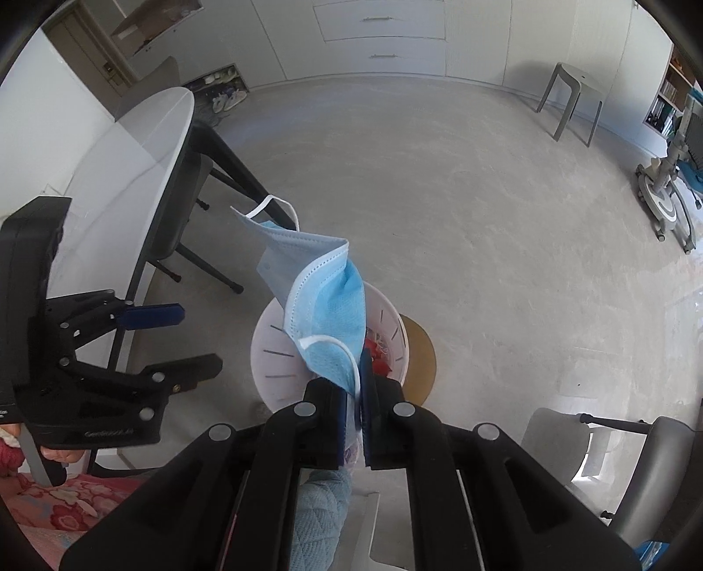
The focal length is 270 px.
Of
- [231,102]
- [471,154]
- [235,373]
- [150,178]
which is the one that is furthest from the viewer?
[231,102]

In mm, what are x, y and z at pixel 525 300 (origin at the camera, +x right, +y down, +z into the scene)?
(638, 39, 841)

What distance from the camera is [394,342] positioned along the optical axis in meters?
0.467

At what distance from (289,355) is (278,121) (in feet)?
5.159

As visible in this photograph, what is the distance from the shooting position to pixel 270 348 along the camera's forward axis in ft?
1.487

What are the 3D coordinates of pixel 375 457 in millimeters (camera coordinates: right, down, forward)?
(7, 48, 67)

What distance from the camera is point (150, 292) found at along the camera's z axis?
1.221 m

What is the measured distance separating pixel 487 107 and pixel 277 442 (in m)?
1.804

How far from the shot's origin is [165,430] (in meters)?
0.935

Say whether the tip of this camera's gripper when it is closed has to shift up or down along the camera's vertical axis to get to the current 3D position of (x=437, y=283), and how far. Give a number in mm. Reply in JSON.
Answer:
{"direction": "up", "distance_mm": 61}

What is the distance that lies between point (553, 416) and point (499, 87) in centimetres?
188.8

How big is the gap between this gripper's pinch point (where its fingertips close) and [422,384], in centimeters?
51.8

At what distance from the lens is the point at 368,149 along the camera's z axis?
1.210m

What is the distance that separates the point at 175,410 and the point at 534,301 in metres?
1.560

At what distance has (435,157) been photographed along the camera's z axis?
1.122 metres

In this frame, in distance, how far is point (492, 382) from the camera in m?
0.780

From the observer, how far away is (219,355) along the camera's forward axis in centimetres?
100.6

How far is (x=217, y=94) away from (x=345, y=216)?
74.77 inches

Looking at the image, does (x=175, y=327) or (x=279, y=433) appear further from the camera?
(x=175, y=327)

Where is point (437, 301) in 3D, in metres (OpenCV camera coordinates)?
(0.301, 0.040, 0.910)

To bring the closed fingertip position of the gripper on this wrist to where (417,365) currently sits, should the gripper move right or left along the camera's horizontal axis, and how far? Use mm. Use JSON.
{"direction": "right", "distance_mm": 154}

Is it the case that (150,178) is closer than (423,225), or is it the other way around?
(150,178)

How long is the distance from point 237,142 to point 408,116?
3.566 feet

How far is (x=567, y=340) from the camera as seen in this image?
0.755 meters

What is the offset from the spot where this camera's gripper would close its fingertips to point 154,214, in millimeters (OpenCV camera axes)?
(-253, -133, 143)

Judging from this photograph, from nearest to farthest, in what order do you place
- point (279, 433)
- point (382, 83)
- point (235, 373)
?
point (279, 433), point (235, 373), point (382, 83)
